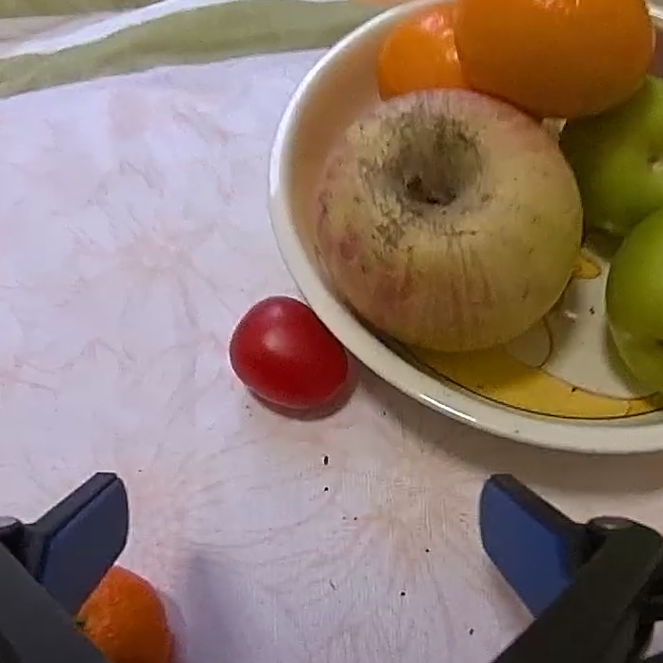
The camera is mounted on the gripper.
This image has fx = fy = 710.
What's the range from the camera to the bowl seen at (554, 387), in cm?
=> It's roughly 20.2 cm from the lens.
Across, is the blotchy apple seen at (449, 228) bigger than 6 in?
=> No
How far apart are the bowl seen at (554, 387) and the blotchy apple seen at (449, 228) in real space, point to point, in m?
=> About 0.067 m, straight-line.
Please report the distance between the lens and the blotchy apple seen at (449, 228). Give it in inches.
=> The blotchy apple seen at (449, 228) sits about 6.6 in away.
